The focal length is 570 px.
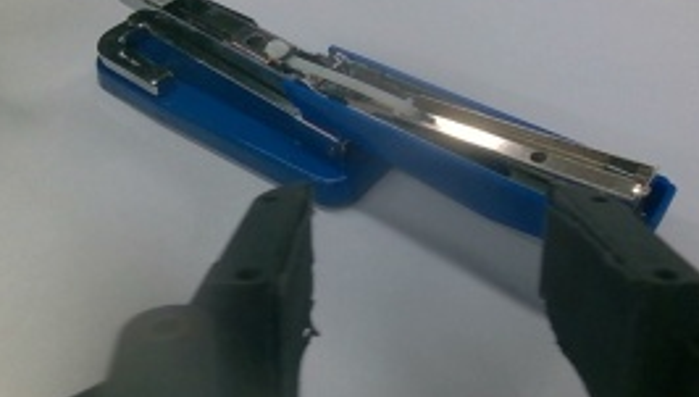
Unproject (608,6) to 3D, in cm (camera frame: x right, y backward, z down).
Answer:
(11.8, -25.3, -8.7)

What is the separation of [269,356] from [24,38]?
10.05 inches

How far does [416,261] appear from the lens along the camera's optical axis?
0.17m

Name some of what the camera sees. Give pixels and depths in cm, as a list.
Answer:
- stapler [374, 124]: 16.5 cm

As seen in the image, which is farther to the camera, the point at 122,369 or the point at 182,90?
the point at 182,90

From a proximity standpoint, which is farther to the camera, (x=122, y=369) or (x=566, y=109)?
(x=566, y=109)

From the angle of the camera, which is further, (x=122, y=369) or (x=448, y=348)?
(x=448, y=348)

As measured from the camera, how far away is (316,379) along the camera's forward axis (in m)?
0.15

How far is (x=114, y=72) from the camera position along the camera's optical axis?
22.6cm

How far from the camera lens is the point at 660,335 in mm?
68

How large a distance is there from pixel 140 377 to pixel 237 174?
0.14m

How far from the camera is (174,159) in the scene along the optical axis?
204 millimetres

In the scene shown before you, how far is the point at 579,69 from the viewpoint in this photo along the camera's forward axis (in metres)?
0.22

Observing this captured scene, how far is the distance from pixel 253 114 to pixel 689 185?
14.7cm

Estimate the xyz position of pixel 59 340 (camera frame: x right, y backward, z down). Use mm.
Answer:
(-79, -160, 39)

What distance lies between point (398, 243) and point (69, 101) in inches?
5.87

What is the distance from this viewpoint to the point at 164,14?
0.21 meters

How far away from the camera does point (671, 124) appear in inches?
7.82
